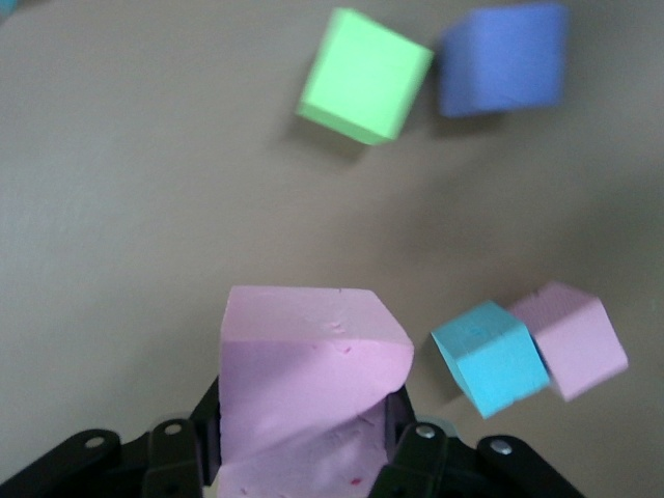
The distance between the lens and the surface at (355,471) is 5 inches.
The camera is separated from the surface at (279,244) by 13 inches.
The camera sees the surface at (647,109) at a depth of 13 inches.
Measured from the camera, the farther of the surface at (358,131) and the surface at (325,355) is the surface at (358,131).
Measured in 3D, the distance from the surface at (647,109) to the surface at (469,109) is 7 inches.
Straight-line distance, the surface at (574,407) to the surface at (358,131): 14 inches.
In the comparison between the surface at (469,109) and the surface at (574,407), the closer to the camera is the surface at (469,109).
